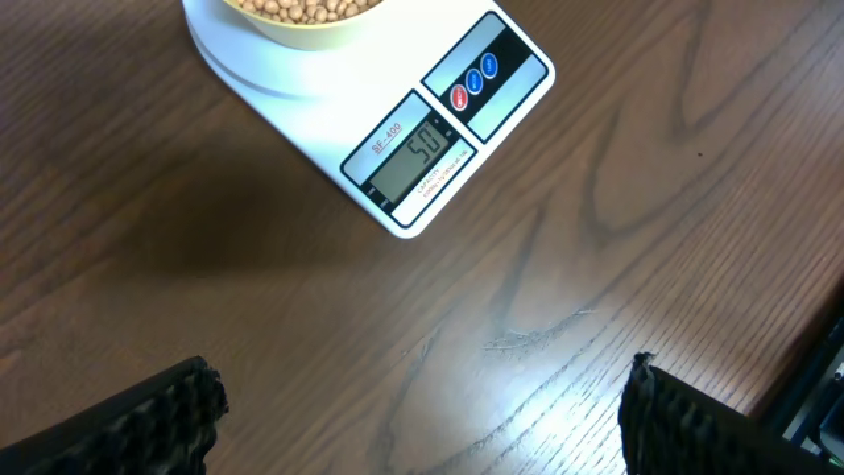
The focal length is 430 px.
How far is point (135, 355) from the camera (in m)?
0.255
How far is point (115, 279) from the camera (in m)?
0.258
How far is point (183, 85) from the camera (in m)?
0.272
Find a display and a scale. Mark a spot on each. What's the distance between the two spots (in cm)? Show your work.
Display: pixel (423, 149), depth ~ 26.3 cm
Scale: pixel (397, 106), depth ~ 26.0 cm
Gap across the image ~ 3.0 cm
Depth gap = 26.3 - 26.0 = 0.3 cm
Distance = sqrt(gap across the image**2 + depth gap**2) = sqrt(3.0**2 + 0.3**2) = 3.0 cm
